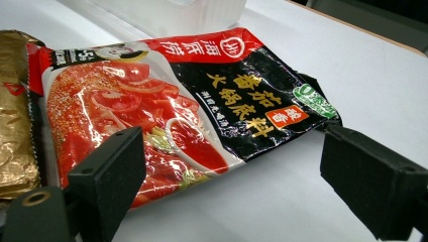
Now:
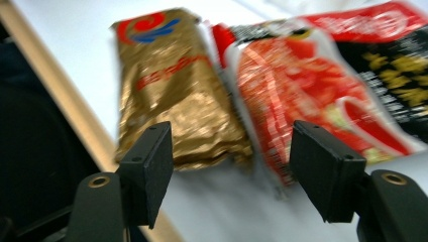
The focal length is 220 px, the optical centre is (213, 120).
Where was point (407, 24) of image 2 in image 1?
[245, 48]
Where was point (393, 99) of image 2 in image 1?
[222, 116]
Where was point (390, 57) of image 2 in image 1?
[227, 78]
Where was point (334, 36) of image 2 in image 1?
[174, 59]
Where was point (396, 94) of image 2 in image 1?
[227, 111]
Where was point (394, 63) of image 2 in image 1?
[230, 82]
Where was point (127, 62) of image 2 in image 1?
out of view
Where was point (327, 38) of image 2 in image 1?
[166, 61]
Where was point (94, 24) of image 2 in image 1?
out of view
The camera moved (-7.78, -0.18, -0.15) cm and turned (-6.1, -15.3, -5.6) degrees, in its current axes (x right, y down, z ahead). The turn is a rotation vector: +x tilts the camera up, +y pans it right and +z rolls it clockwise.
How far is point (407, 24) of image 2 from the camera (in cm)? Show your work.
Same point in image 1: (245, 48)
Lens distortion: small
Without the rotation = (245, 48) rotated by (6.1, 15.3, 5.6) degrees = (321, 20)
Disparity in x = 321 - 407 = -86 px
Pixels from centre = 321 - 213 = 108 px
Depth = (focal length * move right - pixels from centre * move ahead) / disparity = (220 * (-7.78) - 108 * (-0.15)) / (-86) = (-1711.6 - (-16.2)) / (-86) = -1695.4 / (-86) = 19.7 cm
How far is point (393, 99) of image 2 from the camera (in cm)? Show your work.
Same point in image 1: (222, 116)
Lens distortion: small
Without the rotation = (222, 116) rotated by (6.1, 15.3, 5.6) degrees = (285, 96)
Disparity in x = 285 - 393 = -108 px
Pixels from centre = 285 - 213 = 72 px
Depth = (focal length * move right - pixels from centre * move ahead) / disparity = (220 * (-7.78) - 72 * (-0.15)) / (-108) = (-1711.6 - (-10.8)) / (-108) = -1700.8 / (-108) = 15.7 cm
